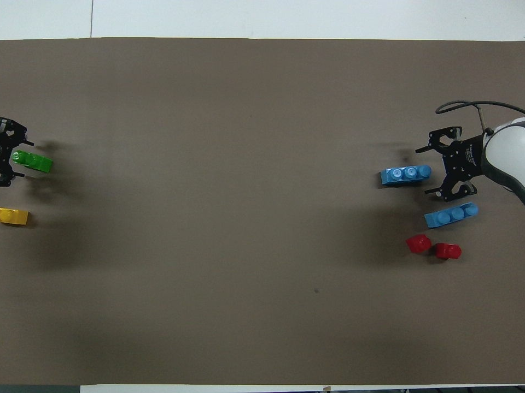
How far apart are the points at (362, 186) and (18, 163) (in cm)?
77.8
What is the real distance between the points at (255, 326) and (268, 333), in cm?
3.2
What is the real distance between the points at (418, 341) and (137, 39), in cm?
94.7
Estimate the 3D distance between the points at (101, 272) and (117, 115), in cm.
36.5
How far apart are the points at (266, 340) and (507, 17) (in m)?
0.962
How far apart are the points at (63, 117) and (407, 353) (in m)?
0.942
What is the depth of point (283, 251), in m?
0.848
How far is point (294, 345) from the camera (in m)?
0.818
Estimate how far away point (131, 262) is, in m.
0.843
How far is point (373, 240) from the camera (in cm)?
84.7
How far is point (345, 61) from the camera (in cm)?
88.9
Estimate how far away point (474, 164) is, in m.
0.695
